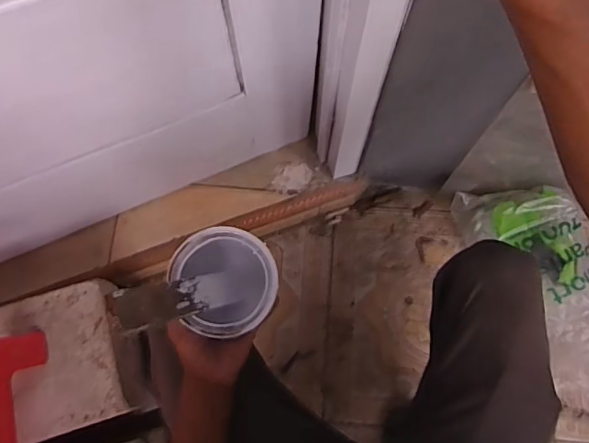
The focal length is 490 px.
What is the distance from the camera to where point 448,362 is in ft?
1.958

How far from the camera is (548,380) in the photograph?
577 mm

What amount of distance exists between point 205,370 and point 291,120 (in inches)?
17.67

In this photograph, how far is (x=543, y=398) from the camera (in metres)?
0.560

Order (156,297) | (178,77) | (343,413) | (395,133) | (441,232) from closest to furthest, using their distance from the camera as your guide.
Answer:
1. (156,297)
2. (178,77)
3. (395,133)
4. (343,413)
5. (441,232)

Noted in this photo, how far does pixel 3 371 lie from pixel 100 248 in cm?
29.4

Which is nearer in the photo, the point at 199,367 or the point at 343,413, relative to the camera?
the point at 199,367

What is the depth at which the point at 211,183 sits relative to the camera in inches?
35.69

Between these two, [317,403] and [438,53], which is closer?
[438,53]

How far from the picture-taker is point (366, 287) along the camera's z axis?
0.902 meters

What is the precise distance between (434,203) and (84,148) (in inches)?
24.56

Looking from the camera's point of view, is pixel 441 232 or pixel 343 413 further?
pixel 441 232

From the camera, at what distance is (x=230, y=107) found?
700mm

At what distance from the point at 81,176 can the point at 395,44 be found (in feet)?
1.584

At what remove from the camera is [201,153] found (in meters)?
0.791

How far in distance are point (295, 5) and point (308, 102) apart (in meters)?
0.254

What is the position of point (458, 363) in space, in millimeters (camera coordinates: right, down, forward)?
(197, 170, 586)

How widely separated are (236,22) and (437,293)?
17.41 inches

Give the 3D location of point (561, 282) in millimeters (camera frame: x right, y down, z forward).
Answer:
(442, 102, 806)

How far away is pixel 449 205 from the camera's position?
92.0 cm

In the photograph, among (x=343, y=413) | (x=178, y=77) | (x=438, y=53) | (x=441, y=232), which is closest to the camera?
(x=438, y=53)

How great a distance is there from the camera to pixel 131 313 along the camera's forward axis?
0.384m

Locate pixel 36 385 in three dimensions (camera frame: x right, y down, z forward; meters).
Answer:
(-0.363, 0.230, 0.687)
